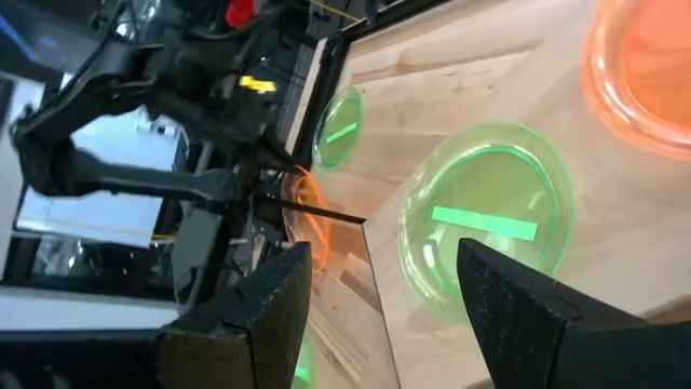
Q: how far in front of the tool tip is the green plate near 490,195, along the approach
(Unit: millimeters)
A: About 167 mm along the axis.
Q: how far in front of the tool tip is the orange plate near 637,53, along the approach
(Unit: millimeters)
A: About 133 mm along the axis.
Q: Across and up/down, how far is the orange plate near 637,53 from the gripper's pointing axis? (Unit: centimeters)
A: The gripper should go 16.2 cm right and 6.2 cm up.
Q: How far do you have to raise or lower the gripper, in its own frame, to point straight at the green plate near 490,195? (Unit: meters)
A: The up/down offset of the green plate near 490,195 from the tool axis, in the end effector's frame, is 0.043 m down.
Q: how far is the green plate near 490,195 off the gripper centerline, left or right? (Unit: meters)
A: It comes to 0.099 m right.
